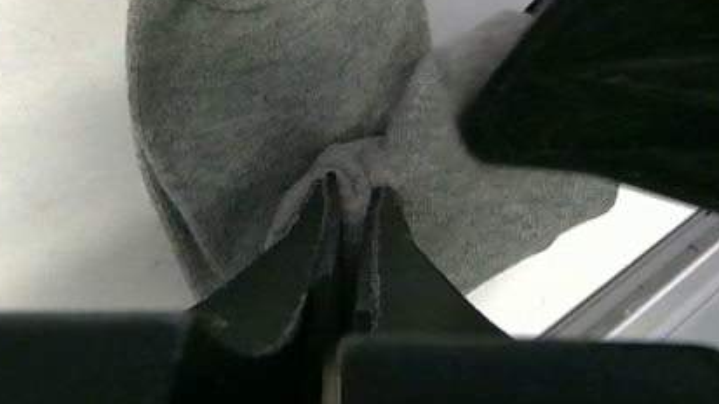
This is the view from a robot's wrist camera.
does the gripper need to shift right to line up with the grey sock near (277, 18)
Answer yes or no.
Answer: no
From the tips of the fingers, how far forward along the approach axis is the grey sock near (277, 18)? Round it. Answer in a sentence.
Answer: Along the gripper's pointing direction, the grey sock near (277, 18) lies ahead of the fingertips by 4 cm.
